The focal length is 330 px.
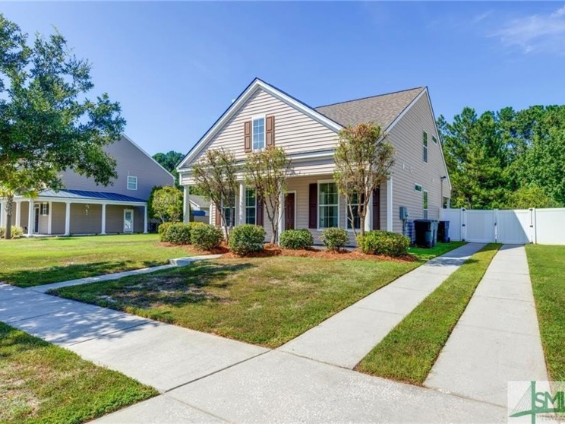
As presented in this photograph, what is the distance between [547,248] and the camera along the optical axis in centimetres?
1334

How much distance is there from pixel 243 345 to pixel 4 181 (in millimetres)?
8852

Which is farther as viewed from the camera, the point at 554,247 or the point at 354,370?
the point at 554,247

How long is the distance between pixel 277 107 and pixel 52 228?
20547mm

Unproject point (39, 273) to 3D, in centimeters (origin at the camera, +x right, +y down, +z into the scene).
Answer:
(-590, 150, 829)

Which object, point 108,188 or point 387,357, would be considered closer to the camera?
point 387,357

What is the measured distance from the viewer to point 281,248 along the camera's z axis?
11.6 meters

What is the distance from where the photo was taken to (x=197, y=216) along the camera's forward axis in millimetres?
36150

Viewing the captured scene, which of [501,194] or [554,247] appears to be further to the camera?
[501,194]

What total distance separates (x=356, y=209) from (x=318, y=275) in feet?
19.7

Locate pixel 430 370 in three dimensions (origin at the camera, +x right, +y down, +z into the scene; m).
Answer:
(1.41, 1.50, 3.14)

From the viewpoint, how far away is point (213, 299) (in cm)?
568

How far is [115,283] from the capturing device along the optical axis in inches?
276

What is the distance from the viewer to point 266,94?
13.9m

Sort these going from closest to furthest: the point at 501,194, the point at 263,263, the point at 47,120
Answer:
the point at 47,120
the point at 263,263
the point at 501,194

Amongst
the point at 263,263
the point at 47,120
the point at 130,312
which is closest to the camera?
the point at 130,312

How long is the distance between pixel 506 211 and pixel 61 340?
60.5 ft

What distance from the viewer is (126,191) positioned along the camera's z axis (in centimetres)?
2923

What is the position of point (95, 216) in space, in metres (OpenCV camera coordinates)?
(-14.81, 0.39, 26.92)

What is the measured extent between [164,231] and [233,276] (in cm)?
916

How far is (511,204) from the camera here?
84.2 ft

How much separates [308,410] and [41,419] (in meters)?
1.89

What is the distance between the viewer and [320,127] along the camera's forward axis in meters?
12.5
